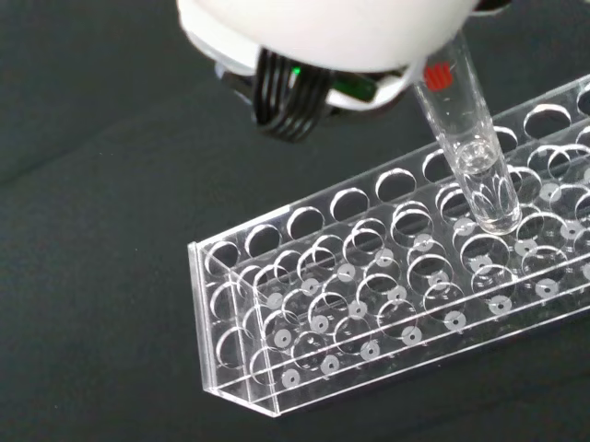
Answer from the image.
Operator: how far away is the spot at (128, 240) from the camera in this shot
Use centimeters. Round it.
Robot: 42
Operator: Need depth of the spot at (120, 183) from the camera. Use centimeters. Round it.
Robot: 45
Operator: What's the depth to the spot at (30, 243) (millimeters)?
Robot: 458
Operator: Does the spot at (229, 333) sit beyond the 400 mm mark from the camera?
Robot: No
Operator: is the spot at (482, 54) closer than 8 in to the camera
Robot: No
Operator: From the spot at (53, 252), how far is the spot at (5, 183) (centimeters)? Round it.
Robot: 11
